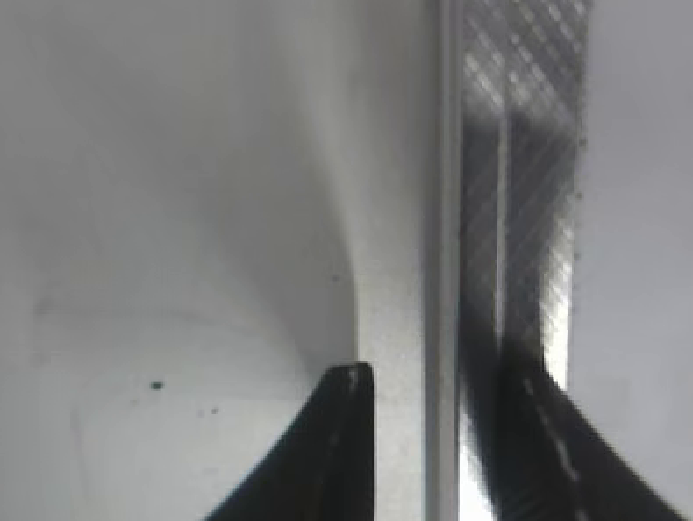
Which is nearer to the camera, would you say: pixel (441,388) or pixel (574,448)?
Going with pixel (574,448).
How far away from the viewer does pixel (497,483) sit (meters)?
Its depth is about 0.123 m.
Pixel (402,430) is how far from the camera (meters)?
Close to 0.128 m.
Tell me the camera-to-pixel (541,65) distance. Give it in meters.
0.101 m, roughly.
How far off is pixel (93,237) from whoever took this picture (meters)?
The camera is 0.115 m from pixel (93,237).
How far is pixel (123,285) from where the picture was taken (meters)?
About 0.119 m from the camera.
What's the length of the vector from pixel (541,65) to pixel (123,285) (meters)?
It's about 0.062 m.
